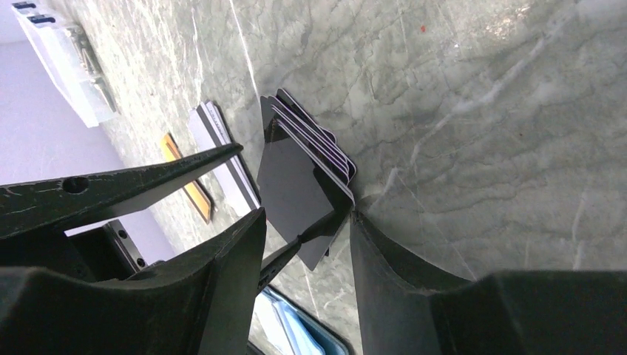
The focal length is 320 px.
At what distance from the camera does the point at 90,41 appear? Say it as you would aloud. -> Forty-one centimetres.
Is it the point at 307,305 or the point at 508,160 that's closer to the camera? -> The point at 508,160.
Tell me how far into the scene the point at 39,259 sits, measured from the camera. Say it as you would aloud. -> Thirteen centimetres.
How much further away from here is the point at 298,217 than the point at 540,36? Say it as you would aloud. -> Twelve centimetres.
